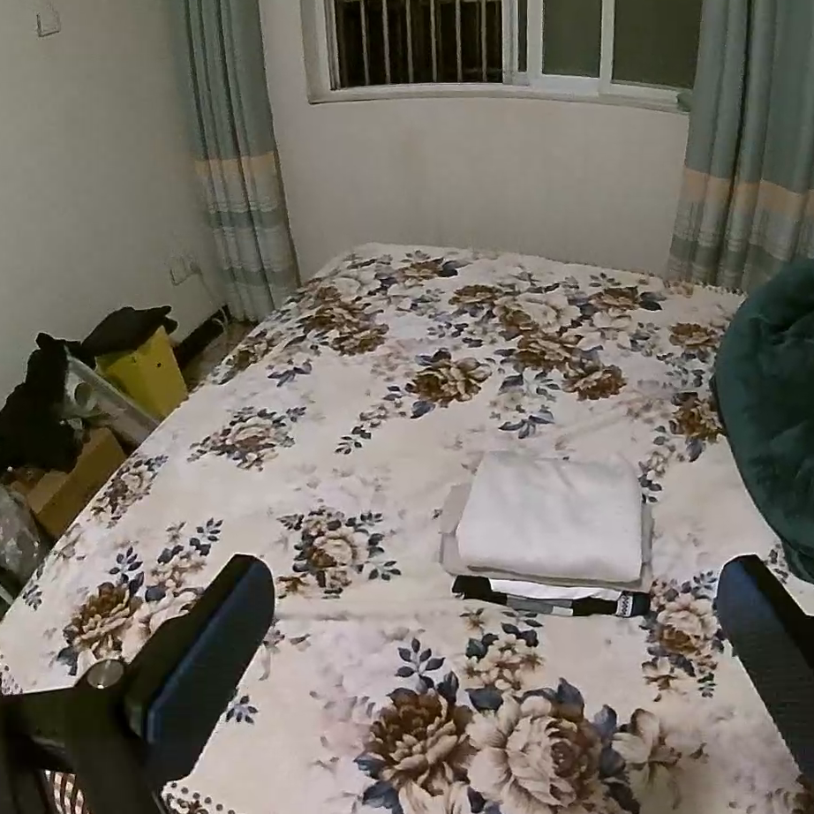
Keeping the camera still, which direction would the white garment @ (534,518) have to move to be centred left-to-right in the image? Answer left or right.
Left.
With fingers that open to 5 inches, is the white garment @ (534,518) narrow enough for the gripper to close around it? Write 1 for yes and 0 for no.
0
